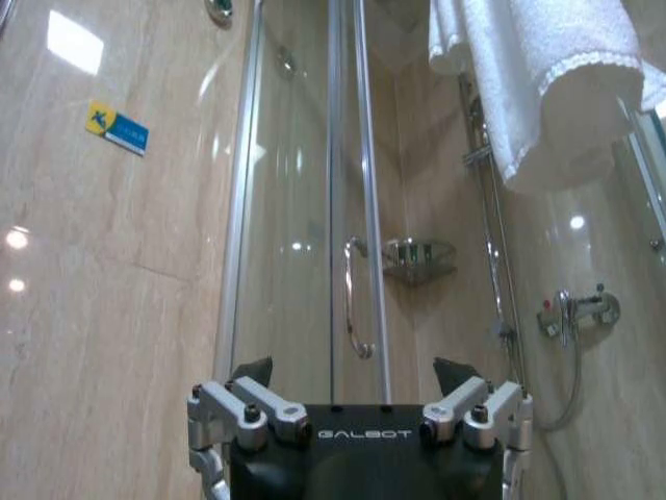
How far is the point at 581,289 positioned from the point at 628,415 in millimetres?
270

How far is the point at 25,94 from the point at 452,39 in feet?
2.774

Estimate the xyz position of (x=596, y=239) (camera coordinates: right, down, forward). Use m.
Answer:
(0.764, -0.038, 0.992)

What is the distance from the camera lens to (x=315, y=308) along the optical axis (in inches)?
23.78

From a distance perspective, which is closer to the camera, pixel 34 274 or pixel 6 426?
pixel 6 426

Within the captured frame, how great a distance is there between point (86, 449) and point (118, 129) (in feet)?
1.694

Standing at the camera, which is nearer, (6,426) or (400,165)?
(6,426)

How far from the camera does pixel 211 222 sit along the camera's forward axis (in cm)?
89.0

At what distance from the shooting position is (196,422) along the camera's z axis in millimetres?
146

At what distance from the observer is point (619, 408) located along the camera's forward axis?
872 millimetres

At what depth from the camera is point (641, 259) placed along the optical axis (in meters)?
0.905

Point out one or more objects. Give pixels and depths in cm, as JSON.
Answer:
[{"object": "towel hanging", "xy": [542, 82], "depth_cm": 38.0}]

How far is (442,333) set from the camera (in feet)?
4.314

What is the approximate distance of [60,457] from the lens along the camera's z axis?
1.884ft

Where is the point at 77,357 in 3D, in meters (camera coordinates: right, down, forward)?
(-0.485, 0.142, 0.625)

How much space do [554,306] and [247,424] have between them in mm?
1110

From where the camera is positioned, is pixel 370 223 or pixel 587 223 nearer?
pixel 370 223

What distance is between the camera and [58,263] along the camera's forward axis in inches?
25.31
